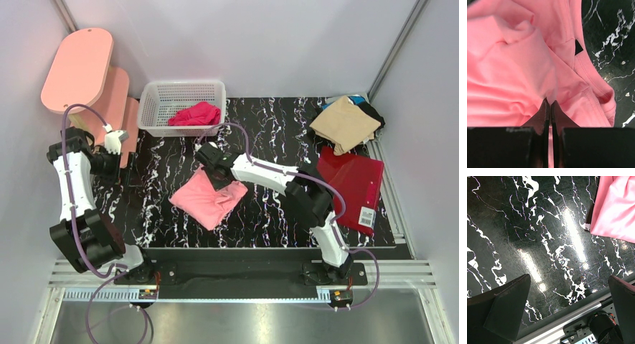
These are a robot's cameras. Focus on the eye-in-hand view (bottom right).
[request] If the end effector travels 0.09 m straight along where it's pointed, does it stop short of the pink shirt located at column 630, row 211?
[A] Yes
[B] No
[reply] A
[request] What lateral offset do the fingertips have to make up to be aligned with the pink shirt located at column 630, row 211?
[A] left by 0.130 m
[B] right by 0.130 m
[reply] B
